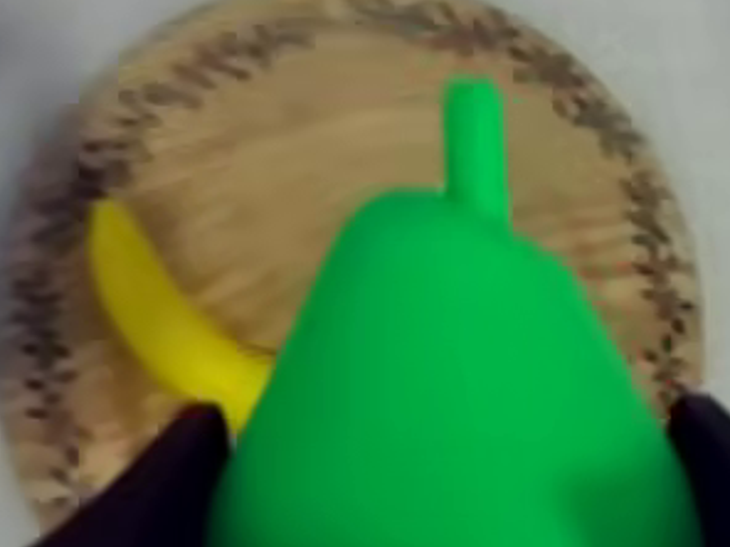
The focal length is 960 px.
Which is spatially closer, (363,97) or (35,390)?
(35,390)

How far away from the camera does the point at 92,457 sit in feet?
1.275

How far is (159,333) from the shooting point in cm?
36.5

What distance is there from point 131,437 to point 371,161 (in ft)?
0.526

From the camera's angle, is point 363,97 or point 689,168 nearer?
point 363,97

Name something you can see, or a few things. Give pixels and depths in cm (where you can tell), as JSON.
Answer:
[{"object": "wooden board", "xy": [346, 62], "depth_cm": 41.4}, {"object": "pear", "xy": [457, 503]}]

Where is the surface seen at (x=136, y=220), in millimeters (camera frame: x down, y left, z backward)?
(-22, 96, -392)

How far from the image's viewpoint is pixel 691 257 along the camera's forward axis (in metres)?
0.463

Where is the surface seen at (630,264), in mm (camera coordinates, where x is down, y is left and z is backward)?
(-4, -129, -456)

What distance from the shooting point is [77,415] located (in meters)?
0.386

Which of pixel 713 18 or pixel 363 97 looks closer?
pixel 363 97

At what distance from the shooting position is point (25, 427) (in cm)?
37.8

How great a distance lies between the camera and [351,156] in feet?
1.383

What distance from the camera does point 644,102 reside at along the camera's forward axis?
46.4 centimetres

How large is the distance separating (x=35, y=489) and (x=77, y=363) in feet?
0.187

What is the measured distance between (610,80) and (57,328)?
287 millimetres

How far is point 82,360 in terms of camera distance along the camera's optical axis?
0.387 m

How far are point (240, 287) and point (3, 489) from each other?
5.42 inches
